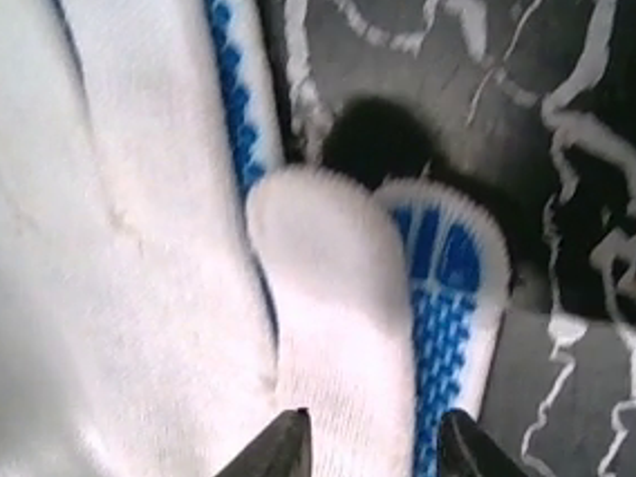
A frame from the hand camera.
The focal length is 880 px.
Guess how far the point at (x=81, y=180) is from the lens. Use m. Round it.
0.18 meters
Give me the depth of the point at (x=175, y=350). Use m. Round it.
0.19 meters
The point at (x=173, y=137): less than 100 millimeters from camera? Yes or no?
no
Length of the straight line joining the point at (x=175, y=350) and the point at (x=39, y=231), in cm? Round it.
4 centimeters
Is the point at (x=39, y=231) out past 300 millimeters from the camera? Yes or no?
no
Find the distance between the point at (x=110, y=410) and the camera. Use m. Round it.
0.21 meters
